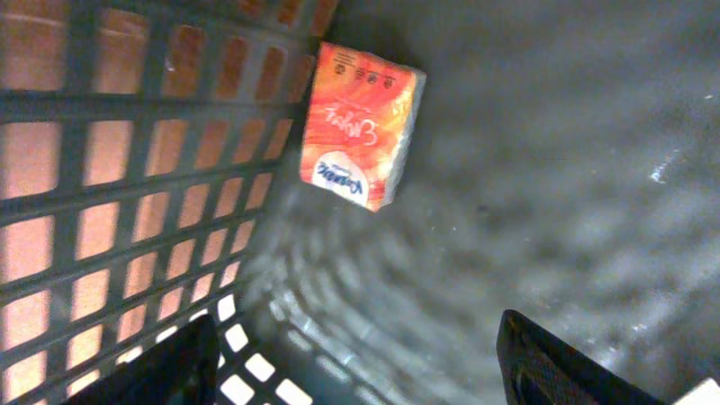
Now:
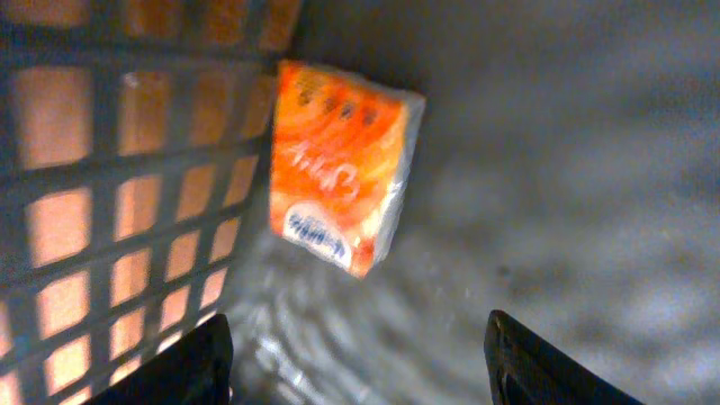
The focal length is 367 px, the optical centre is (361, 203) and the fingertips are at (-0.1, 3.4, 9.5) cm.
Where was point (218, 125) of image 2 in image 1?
[273, 88]
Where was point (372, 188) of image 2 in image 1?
[387, 138]
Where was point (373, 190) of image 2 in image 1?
[388, 140]
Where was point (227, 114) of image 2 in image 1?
[280, 80]
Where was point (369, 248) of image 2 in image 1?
[381, 188]
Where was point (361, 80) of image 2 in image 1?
[381, 58]
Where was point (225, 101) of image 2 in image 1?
[280, 70]
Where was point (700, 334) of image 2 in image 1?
[618, 244]
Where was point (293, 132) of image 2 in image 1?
[328, 95]
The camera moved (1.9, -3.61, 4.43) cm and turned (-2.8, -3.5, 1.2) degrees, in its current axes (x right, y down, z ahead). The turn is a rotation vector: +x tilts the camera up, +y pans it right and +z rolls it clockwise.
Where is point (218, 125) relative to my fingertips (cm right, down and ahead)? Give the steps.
Match in image 1: (273, 88)
Lens distortion: small
Without the rotation = (273, 88) rotated by (2.8, 3.5, -1.2) degrees = (293, 71)
Parallax in x = 293 - 218 = 75 px
Pixels from centre = 293 - 361 = -68 px
Depth = (focal length * move right - pixels from centre * move ahead) / parallax = (367 * 1.9 - (-68) * 4.43) / 75 = (697.3 - (-301.24)) / 75 = 998.54 / 75 = 13.3 cm
Right of the camera = (x - centre x) * depth / focal length = (218 - 361) * 13.3 / 367 = -5.2 cm
Down from the camera = (y - centre y) * depth / focal length = (125 - 203) * 13.3 / 367 = -2.8 cm
From the fingertips = (right, down, depth) - fingertips = (-5.2, -2.8, 13.3) - (-0.1, 3.4, 9.5) = (-5.1, -6.2, 3.8) cm
Between the fingers? no
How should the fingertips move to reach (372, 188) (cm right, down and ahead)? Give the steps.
Match in image 1: (387, 138)
Lens distortion: small
Without the rotation = (387, 138) rotated by (2.8, 3.5, -1.2) degrees = (408, 118)
Parallax in y = 118 - 188 = -70 px
Pixels from centre = 118 - 203 = -85 px
Depth = (focal length * move down - pixels from centre * move ahead) / parallax = (367 * (-3.61) - (-85) * 4.43) / (-70) = (-1324.87 - (-376.55)) / (-70) = -948.32 / (-70) = 13.5 cm
Right of the camera = (x - centre x) * depth / focal length = (372 - 361) * 13.5 / 367 = 0.4 cm
Down from the camera = (y - centre y) * depth / focal length = (188 - 203) * 13.5 / 367 = -0.6 cm
From the fingertips = (right, down, depth) - fingertips = (0.4, -0.6, 13.5) - (-0.1, 3.4, 9.5) = (0.5, -4.0, 4.0) cm
Between the fingers? no
